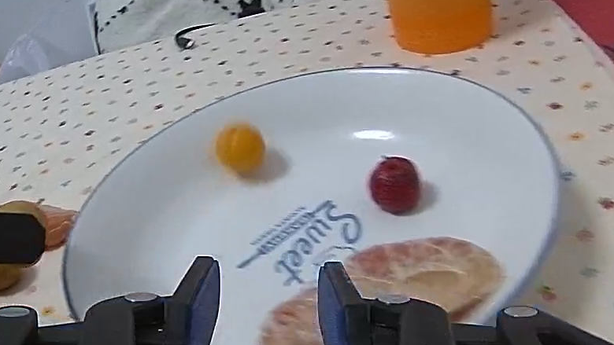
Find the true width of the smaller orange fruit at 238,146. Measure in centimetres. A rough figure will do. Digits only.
3
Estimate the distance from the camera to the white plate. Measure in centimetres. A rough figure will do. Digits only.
29
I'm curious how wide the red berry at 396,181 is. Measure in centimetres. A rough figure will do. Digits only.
2
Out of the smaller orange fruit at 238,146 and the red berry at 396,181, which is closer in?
red berry
